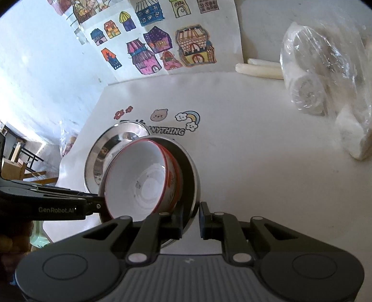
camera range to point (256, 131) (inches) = 11
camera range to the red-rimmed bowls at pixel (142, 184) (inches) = 7
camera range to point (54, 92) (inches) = 27
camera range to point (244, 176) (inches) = 9
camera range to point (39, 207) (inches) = 4
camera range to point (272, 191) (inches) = 8
